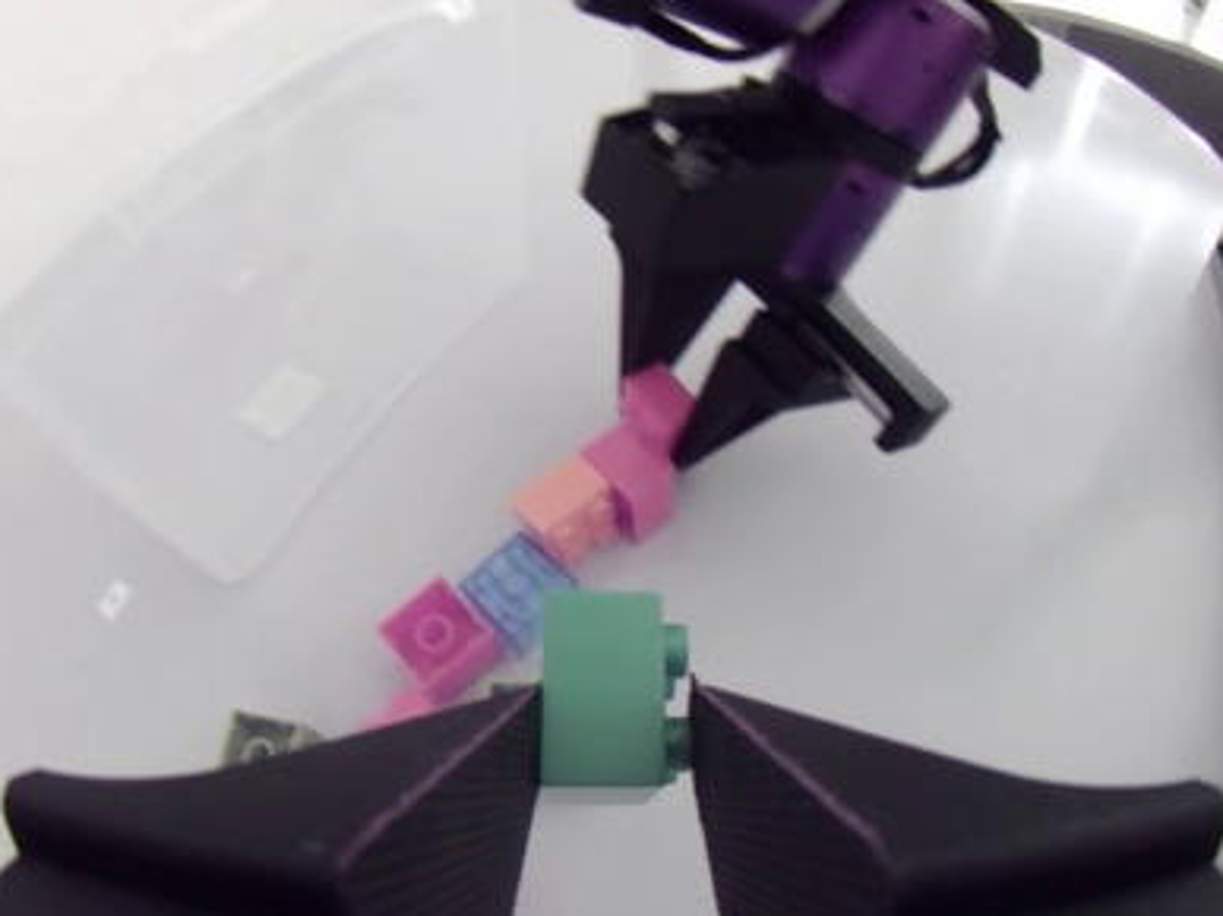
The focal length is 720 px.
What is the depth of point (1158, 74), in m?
0.72
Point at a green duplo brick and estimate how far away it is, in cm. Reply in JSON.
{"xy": [614, 743], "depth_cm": 10.5}
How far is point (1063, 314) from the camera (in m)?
0.33
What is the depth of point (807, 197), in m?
0.18
